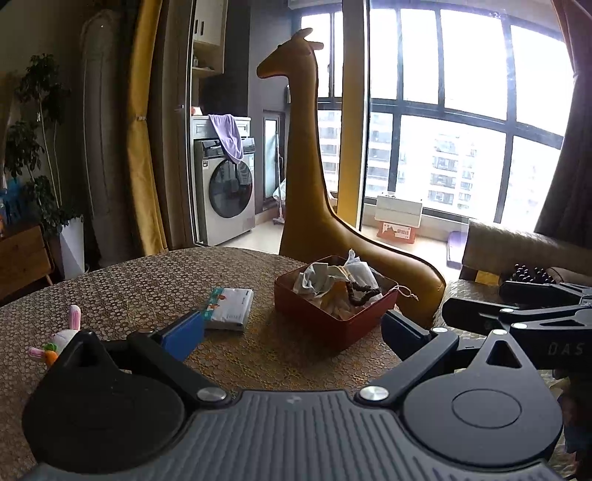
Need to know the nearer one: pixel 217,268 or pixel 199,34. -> pixel 217,268
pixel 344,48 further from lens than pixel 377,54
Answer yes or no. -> no
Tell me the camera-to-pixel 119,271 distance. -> 0.64 metres
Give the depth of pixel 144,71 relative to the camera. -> 1.22 metres
